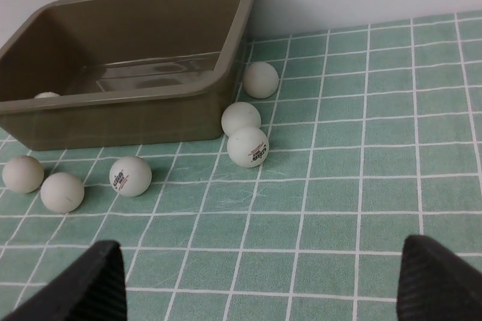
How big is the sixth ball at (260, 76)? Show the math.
Real size ≈ 4.1 cm
Edges: (258, 98), (263, 61)
Size in the image = √((263 − 258)² + (98 − 61)²) = 37 px
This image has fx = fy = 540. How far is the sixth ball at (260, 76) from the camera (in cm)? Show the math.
Depth = focal length × real size ÷ size in the image = 540 × 4.1 ÷ 37 = 59.8 cm
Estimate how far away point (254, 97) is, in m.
0.61
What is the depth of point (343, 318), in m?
0.39
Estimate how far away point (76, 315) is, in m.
0.09
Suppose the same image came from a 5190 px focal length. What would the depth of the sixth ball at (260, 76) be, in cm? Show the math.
Depth = focal length × real size ÷ size in the image = 5190 × 4.1 ÷ 37 = 575.1 cm
